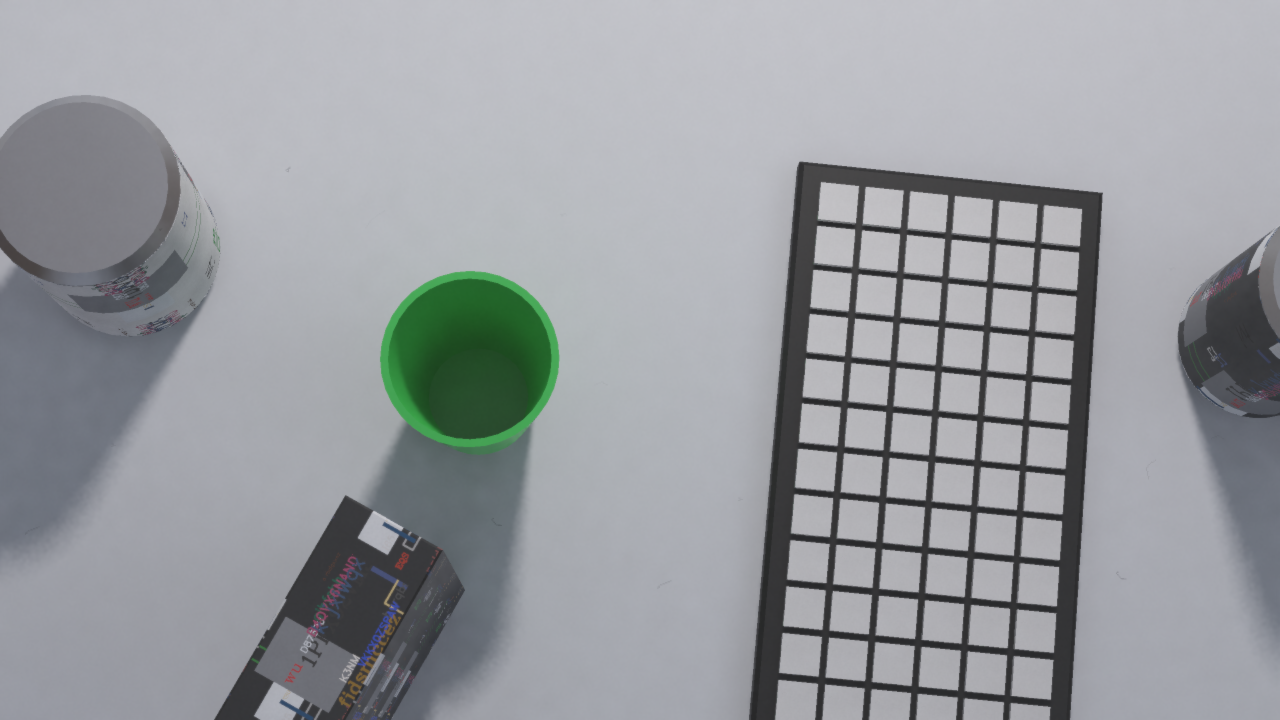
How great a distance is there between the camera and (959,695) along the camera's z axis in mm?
918

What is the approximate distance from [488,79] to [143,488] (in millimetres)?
227

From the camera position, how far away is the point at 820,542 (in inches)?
36.50

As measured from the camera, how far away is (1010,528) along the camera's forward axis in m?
0.928

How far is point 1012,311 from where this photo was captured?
94.4cm

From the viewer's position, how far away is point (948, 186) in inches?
37.62

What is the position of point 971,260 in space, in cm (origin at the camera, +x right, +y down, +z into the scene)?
(13.9, -4.2, 94.7)

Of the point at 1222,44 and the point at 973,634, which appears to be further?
the point at 1222,44

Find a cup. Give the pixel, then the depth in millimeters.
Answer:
(470, 360), 945 millimeters

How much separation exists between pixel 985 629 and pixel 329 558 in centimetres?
30.0

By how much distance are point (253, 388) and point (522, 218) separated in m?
0.134

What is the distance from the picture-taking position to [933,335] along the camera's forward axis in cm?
94.1

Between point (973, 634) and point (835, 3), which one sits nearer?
point (973, 634)

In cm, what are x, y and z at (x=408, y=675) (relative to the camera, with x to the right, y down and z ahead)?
(-9.1, 12.4, 88.8)

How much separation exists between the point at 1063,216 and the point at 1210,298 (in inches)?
2.92

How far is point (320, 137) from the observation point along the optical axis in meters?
0.964

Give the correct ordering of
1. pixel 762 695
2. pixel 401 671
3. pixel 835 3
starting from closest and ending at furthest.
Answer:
pixel 401 671, pixel 762 695, pixel 835 3

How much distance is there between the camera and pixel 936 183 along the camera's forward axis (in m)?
0.956
